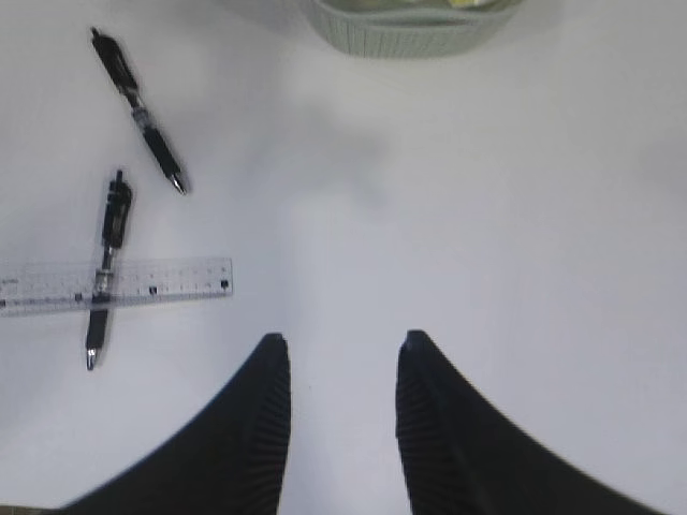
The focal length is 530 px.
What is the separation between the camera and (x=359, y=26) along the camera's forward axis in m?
0.320

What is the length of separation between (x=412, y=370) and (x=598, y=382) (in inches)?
13.24

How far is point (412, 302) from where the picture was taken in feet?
1.258

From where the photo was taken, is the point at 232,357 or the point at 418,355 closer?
the point at 418,355

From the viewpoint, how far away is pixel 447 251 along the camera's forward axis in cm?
38.7

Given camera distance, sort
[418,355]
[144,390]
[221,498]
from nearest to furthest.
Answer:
[221,498] < [418,355] < [144,390]

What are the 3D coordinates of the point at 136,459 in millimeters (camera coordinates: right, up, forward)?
(-147, -158, 375)

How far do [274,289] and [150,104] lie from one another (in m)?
0.168

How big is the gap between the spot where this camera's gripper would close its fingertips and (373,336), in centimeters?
26.5

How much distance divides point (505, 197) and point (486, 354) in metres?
0.115

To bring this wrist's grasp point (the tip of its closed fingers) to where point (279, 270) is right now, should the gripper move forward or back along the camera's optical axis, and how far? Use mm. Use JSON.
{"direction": "forward", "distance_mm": 264}

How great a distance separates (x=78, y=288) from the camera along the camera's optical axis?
0.385 m

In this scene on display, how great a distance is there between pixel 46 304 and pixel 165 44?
8.33 inches

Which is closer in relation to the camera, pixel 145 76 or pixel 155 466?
pixel 155 466

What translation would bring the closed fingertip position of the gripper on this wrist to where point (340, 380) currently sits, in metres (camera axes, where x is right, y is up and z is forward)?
(-0.002, -0.078, 0.258)

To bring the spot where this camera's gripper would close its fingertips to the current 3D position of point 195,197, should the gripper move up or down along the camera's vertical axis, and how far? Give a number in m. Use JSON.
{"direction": "up", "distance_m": 0.054}

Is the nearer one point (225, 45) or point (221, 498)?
point (221, 498)

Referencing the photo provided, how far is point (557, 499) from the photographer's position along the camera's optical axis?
6.1cm

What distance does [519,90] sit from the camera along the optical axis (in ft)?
1.313

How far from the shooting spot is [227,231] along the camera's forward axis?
388 millimetres

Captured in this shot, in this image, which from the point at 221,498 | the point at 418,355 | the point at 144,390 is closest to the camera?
the point at 221,498

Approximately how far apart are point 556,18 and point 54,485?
50.2 cm

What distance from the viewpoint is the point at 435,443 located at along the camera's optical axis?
0.083m

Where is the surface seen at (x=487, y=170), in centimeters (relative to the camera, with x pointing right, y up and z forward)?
(10.6, 5.0, 39.3)

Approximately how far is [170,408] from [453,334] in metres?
0.209

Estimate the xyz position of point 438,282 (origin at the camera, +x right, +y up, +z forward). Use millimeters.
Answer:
(68, -34, 385)

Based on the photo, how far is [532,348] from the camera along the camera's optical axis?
381 mm
